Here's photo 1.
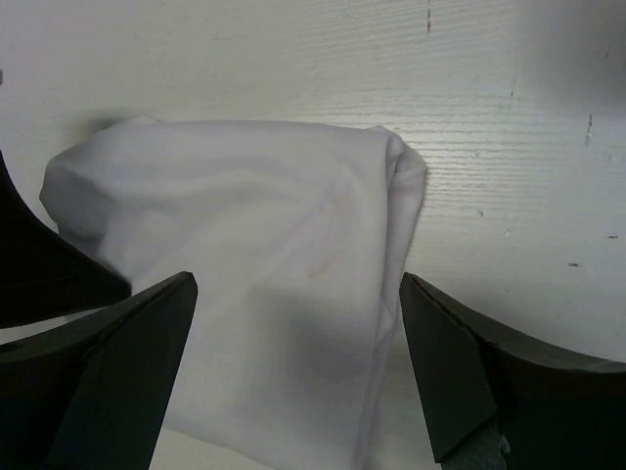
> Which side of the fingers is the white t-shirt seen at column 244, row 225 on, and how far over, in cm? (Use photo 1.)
4.1 cm left
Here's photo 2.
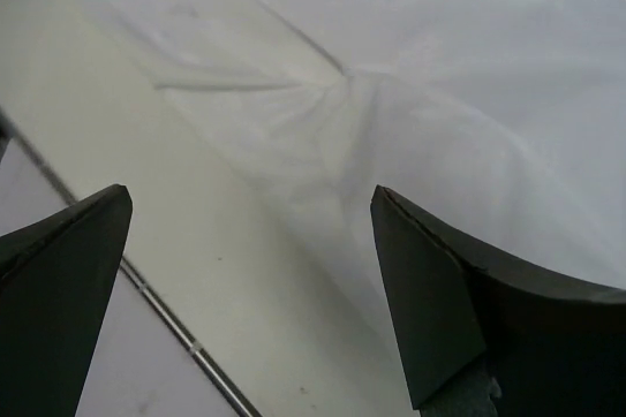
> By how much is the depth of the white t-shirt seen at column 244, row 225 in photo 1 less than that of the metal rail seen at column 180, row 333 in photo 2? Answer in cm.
9.2 cm
